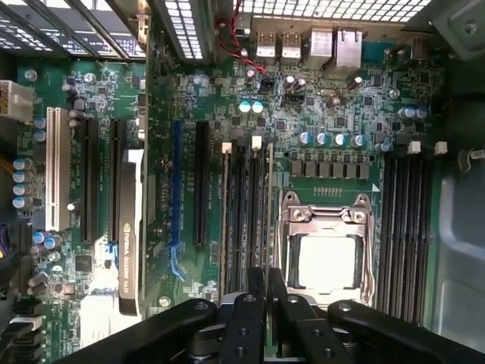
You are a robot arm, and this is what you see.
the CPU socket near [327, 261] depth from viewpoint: 22.4 cm
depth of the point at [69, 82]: 21.5 cm
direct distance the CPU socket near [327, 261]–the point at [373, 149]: 9.3 cm
